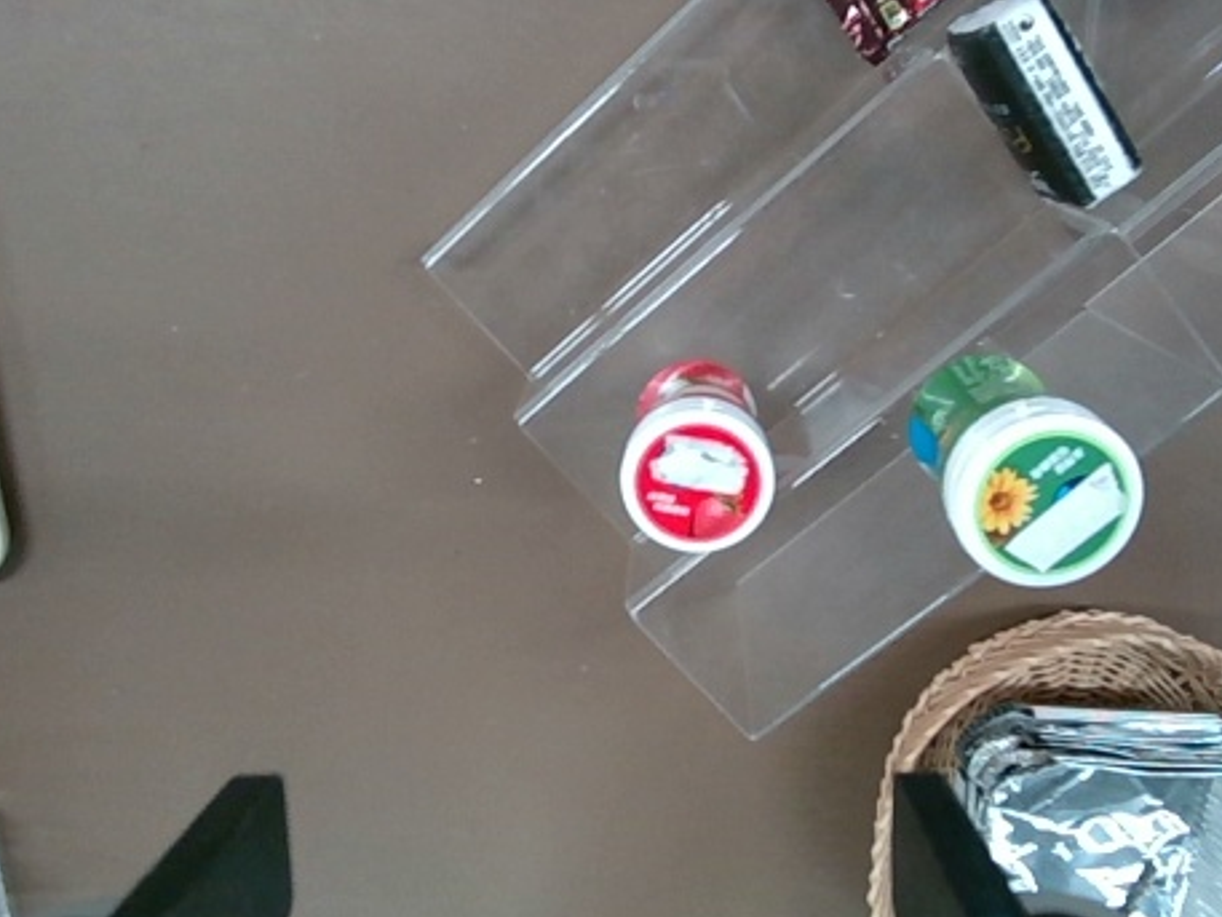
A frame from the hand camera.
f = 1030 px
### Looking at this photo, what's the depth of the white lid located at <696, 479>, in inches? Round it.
The z-distance from the camera to the white lid located at <696, 479> is 14 in.

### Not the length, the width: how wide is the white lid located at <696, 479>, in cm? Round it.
To fit around the white lid located at <696, 479>, the fingers should spread 5 cm.

